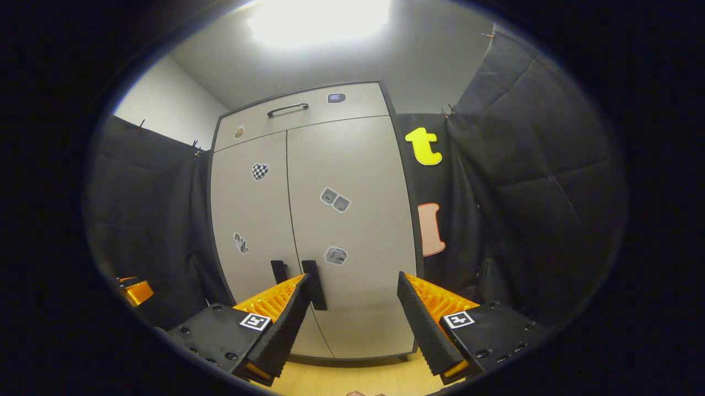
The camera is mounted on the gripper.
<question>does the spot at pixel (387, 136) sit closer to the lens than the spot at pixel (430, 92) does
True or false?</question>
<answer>True.</answer>
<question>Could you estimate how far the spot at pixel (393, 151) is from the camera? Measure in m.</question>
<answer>0.364 m.</answer>
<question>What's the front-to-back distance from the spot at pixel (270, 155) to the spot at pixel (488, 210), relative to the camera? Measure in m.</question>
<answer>0.320 m.</answer>
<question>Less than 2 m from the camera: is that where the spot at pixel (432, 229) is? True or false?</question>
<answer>True.</answer>
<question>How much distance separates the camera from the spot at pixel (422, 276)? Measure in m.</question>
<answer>0.322 m.</answer>
